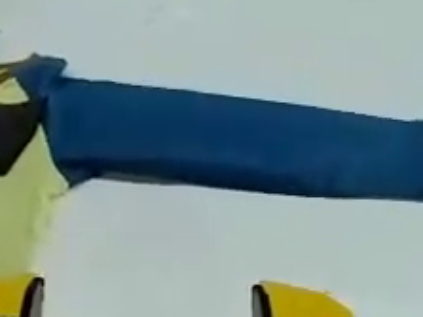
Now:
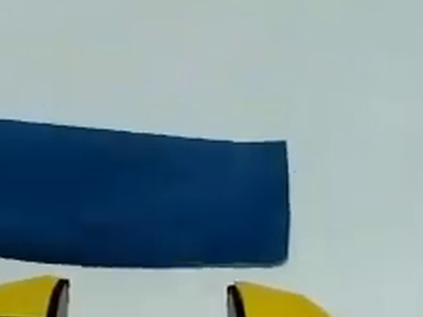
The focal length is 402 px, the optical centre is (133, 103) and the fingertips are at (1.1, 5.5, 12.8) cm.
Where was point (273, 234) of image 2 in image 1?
out of view
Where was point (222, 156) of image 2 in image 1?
[387, 130]
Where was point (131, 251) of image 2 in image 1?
[332, 193]
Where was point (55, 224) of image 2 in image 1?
[266, 175]
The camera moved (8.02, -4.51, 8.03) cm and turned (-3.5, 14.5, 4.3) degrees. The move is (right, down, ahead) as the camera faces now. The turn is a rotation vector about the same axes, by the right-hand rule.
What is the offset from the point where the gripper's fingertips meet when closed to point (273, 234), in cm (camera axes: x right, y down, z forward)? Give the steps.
Same point in image 1: out of view, so can't triangulate
Depth by eye ≈ 20.9 cm
Right of the camera ≈ 7.9 cm
Down from the camera ≈ 7.4 cm
From the fingertips = (right, down, depth) - fingertips = (7.9, 7.4, 20.9) - (1.1, 5.5, 12.8) = (6.8, 1.9, 8.1) cm
If I closed now, would that point be between the fingertips? no
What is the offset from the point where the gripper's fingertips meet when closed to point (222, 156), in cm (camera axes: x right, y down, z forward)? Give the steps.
Same point in image 1: (387, 130)
Lens distortion: noticeable, but triangulation still works here
With the camera's turn undone = (387, 130) rotated by (3.5, -14.5, -4.3) degrees = (262, 90)
Disparity in y = 90 - 156 = -66 px
Pixels from centre = 90 - 103 = -13 px
Depth = (focal length * move down - pixels from centre * move ahead) / disparity = (402 * (-4.51) - (-13) * 8.03) / (-66) = (-1813.02 - (-104.39)) / (-66) = -1708.63 / (-66) = 25.9 cm
Right of the camera ≈ 5.9 cm
Down from the camera ≈ 3.5 cm
From the fingertips = (right, down, depth) - fingertips = (5.9, 3.5, 25.9) - (1.1, 5.5, 12.8) = (4.8, -2.0, 13.1) cm
If I closed now, would that point be between the fingertips? no
